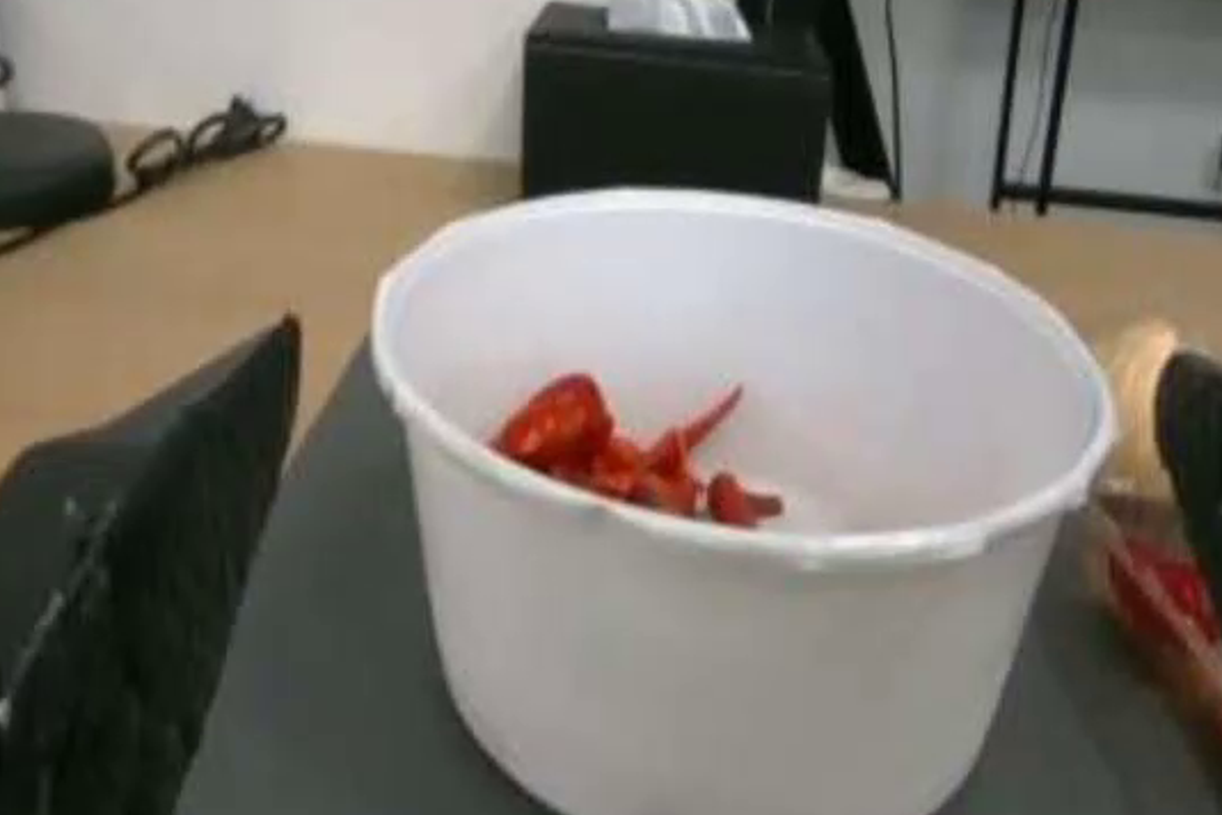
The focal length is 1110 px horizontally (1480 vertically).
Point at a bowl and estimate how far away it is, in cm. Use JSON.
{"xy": [726, 699], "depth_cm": 27.1}
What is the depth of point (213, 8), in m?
0.824
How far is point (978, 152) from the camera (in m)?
3.054
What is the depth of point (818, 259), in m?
0.440
